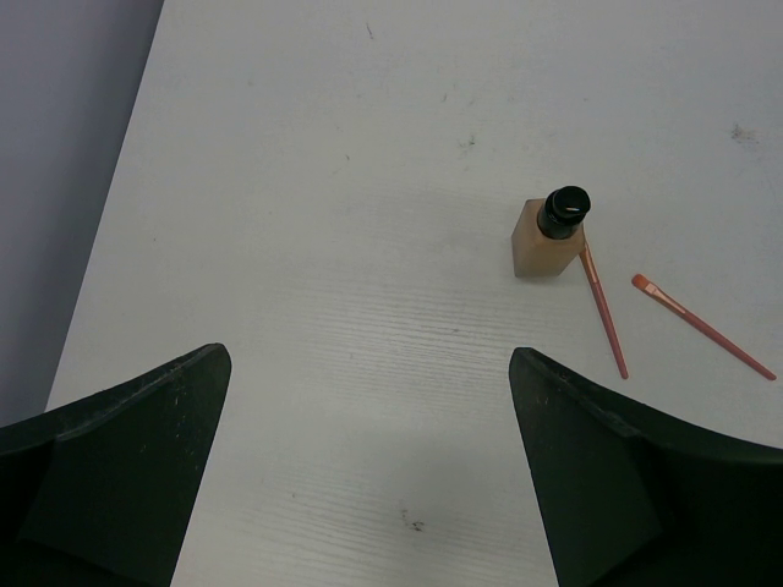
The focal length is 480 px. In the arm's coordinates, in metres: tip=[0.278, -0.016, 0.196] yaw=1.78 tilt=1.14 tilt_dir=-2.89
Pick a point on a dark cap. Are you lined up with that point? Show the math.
Dark cap: pixel (564, 210)
Where the gripper would land, going straight down: (402, 394)
Error right in the picture ≈ 0.089 m
Error up in the picture ≈ 0.086 m
Picture right, in the arm's axes = (cos(yaw), sin(yaw)) = (cos(1.78), sin(1.78)) = (-0.208, 0.978)
Picture up, in the arm's axes = (-sin(yaw), cos(yaw)) = (-0.978, -0.208)
Move = error right × picture right + error up × picture up = 0.089 × (-0.208, 0.978) + 0.086 × (-0.978, -0.208) = (-0.103, 0.069) m
Target = tip + move = (0.278, -0.016) + (-0.103, 0.069) = (0.175, 0.053) m
Distance to move = √((-0.103)² + 0.069²) = 0.124 m
Lined up (within 0.02 m)? 0.124 ≥ 0.02, so no
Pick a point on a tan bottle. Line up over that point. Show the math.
Tan bottle: pixel (547, 239)
Where the gripper would land, going straight down: (402, 394)
Error right in the picture ≈ 0.086 m
Error up in the picture ≈ 0.081 m
Picture right, in the arm's axes = (cos(yaw), sin(yaw)) = (cos(1.78), sin(1.78)) = (-0.208, 0.978)
Picture up, in the arm's axes = (-sin(yaw), cos(yaw)) = (-0.978, -0.208)
Move = error right × picture right + error up × picture up = 0.086 × (-0.208, 0.978) + 0.081 × (-0.978, -0.208) = (-0.097, 0.067) m
Target = tip + move = (0.278, -0.016) + (-0.097, 0.067) = (0.181, 0.051) m
Distance to move = √((-0.097)² + 0.067²) = 0.118 m
Lined up before the move (within 0.02 m)? 0.118 ≥ 0.02, so no
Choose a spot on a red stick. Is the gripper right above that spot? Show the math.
Red stick: pixel (640, 281)
Where the gripper would land, going straight down: (402, 394)
Error right in the picture ≈ 0.162 m
Error up in the picture ≈ 0.075 m
Picture right, in the arm's axes = (cos(yaw), sin(yaw)) = (cos(1.78), sin(1.78)) = (-0.208, 0.978)
Picture up, in the arm's axes = (-sin(yaw), cos(yaw)) = (-0.978, -0.208)
Move = error right × picture right + error up × picture up = 0.162 × (-0.208, 0.978) + 0.075 × (-0.978, -0.208) = (-0.107, 0.143) m
Target = tip + move = (0.278, -0.016) + (-0.107, 0.143) = (0.171, 0.127) m
Distance to move = √((-0.107)² + 0.143²) = 0.179 m
Lined up (within 0.02 m)? 0.179 ≥ 0.02, so no
